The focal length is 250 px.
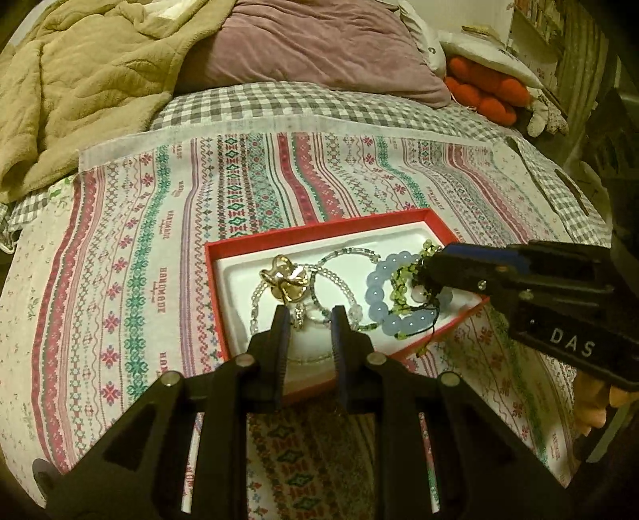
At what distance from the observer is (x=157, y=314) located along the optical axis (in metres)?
0.146

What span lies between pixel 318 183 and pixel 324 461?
10.25 inches

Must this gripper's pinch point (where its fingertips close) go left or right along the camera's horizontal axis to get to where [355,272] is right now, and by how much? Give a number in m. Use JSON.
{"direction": "right", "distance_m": 0.030}

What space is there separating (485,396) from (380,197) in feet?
0.741

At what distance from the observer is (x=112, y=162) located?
0.224m

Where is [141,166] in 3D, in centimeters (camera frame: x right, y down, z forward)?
(-20.5, -10.7, 23.8)

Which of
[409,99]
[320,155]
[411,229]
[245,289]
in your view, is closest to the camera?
[245,289]

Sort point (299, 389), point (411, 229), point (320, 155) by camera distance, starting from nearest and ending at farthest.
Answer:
1. point (299, 389)
2. point (411, 229)
3. point (320, 155)

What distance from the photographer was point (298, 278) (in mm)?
140

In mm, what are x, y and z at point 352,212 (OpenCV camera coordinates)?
(43, -40, 241)

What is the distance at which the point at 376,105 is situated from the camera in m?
0.383

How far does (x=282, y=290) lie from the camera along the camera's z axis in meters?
0.136

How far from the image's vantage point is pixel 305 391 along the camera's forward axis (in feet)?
0.345

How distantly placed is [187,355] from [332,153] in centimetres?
28.1

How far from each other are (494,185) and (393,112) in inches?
8.92

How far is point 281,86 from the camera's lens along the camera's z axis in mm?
379

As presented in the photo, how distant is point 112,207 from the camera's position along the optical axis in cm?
22.5

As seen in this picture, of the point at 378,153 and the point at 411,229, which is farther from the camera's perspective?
the point at 378,153

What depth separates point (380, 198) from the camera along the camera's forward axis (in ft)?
0.854

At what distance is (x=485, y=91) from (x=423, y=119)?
21.01 inches

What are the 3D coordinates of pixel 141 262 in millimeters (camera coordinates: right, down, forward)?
(-137, 8, 169)

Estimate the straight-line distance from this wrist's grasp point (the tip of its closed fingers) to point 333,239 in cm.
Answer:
5.8

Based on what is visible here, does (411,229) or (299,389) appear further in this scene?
(411,229)

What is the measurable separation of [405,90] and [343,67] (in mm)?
187

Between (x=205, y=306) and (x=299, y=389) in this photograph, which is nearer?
(x=299, y=389)

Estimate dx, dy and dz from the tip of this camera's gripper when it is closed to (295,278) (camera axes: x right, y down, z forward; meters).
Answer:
(-0.007, -0.020, 0.010)

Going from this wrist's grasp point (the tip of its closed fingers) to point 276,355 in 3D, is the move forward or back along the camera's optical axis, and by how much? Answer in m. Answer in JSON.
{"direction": "back", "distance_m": 0.048}
